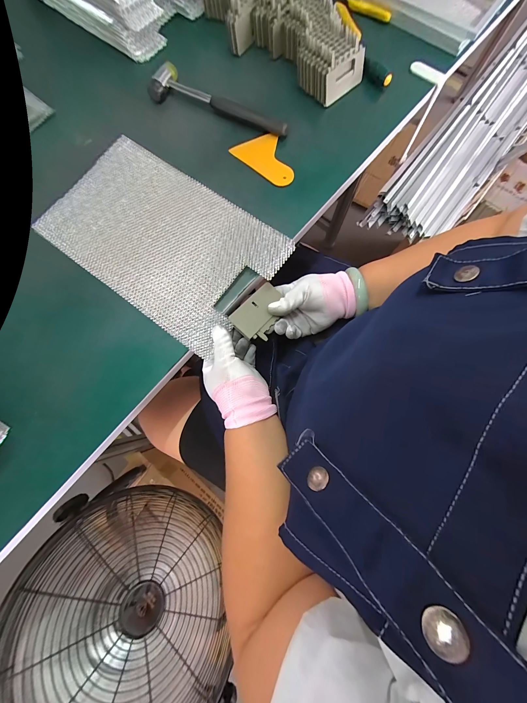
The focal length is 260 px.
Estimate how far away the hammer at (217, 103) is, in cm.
41.7
